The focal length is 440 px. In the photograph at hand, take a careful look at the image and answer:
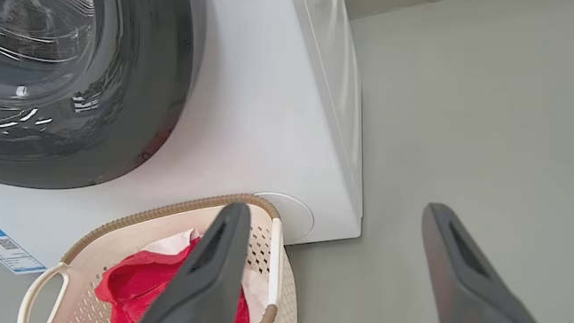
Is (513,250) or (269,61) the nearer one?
(269,61)

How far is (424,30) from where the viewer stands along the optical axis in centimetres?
103.4

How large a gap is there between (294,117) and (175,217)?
0.218 m

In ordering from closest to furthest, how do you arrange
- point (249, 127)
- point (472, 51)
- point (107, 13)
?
1. point (107, 13)
2. point (249, 127)
3. point (472, 51)

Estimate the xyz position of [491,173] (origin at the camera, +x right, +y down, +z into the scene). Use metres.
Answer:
(0.303, 0.017, 0.632)

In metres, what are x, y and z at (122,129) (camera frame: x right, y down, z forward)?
(-0.164, -0.033, 0.456)

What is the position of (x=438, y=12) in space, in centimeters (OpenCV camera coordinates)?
(37.8, -37.3, 108.8)

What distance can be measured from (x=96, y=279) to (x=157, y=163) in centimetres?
18.0

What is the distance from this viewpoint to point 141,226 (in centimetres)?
58.3

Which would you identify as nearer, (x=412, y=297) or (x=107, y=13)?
(x=107, y=13)

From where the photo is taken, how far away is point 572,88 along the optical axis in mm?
718

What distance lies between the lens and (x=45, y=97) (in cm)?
49.3

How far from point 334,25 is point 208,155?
255 millimetres

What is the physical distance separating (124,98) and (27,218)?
0.330m

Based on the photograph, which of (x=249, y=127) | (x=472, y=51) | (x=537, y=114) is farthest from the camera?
(x=472, y=51)

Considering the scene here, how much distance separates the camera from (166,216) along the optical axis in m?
0.574

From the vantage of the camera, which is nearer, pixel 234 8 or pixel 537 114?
pixel 234 8

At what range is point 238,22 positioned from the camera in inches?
16.13

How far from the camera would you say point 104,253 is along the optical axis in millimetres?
587

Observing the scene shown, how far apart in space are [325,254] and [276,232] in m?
0.173

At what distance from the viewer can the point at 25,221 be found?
2.139ft

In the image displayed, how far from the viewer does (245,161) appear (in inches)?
20.46

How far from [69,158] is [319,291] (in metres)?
0.337
